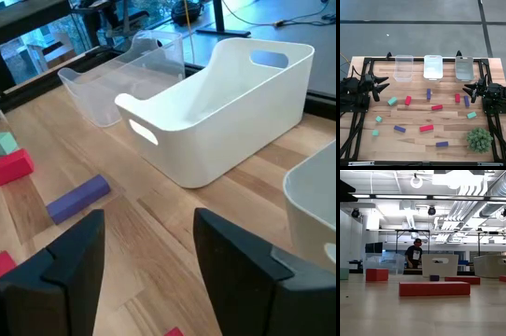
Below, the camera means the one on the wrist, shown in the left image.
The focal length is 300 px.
Distance from the claw tips to the white bin at x=231, y=104 is estimated at 20cm.
